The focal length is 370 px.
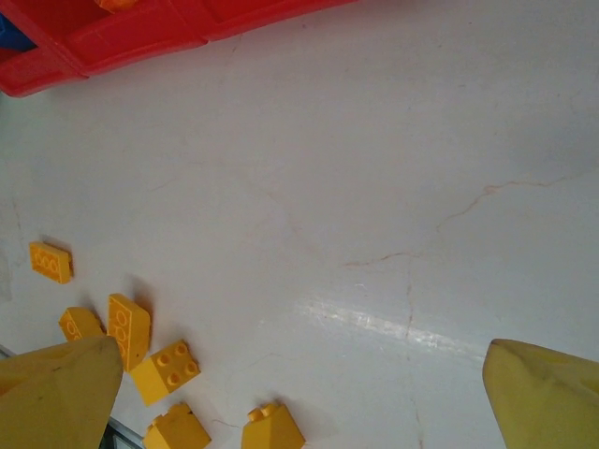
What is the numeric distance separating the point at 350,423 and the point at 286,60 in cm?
21.8

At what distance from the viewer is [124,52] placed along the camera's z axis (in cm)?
22.6

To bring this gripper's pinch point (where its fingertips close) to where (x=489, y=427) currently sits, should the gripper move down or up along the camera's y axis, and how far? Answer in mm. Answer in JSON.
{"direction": "down", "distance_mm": 67}

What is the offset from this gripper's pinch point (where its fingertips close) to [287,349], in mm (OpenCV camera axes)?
(-8, 48, 146)

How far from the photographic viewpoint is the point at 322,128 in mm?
200

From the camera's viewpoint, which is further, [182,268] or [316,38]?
[182,268]

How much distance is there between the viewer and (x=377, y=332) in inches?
8.00

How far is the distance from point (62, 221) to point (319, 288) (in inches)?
11.80

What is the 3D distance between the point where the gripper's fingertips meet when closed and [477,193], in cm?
11.7

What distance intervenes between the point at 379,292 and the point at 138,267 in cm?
21.5

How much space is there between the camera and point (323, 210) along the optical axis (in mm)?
208

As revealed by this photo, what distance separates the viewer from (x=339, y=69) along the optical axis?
189 millimetres

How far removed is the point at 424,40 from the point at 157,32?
14.2 centimetres

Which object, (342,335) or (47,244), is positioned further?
(47,244)

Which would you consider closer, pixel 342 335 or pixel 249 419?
pixel 342 335

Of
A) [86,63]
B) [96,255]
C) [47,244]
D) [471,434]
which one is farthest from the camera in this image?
[47,244]

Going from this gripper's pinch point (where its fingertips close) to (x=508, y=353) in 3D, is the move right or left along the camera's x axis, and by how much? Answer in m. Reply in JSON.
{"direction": "right", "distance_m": 0.047}

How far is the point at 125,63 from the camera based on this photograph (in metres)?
0.234

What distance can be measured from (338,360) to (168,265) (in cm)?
15.4

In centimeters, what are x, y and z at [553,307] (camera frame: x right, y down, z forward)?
(11.0, 3.6, 15.6)

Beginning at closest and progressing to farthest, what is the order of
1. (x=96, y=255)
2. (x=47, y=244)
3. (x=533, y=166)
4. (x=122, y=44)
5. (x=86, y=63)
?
(x=533, y=166) → (x=122, y=44) → (x=86, y=63) → (x=96, y=255) → (x=47, y=244)

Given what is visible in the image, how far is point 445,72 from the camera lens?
16.3 cm

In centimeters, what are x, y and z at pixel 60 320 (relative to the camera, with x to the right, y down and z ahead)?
(-23.6, 9.5, 36.2)

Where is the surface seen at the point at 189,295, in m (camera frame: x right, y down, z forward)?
(-0.084, 0.055, 0.284)

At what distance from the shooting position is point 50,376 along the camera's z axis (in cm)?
7.0

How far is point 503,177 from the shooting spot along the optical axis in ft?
0.519

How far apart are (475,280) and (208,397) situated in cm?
22.7
